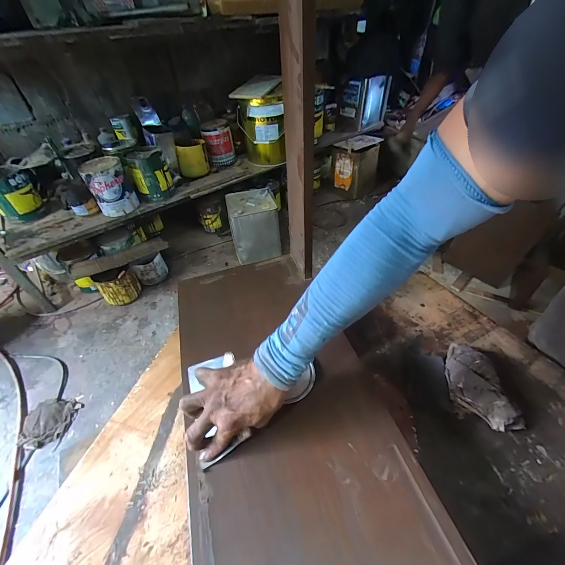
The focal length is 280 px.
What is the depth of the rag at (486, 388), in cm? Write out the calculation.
Endpoints: (453, 342), (505, 431)
Real size ≈ 19.4 cm
Size in pixels = sqrt((505 - 453)^2 + (431 - 342)^2) = 103 px
Depth = focal length * real size / size in pixels = 280 * 19.4 / 103 = 52.7 cm
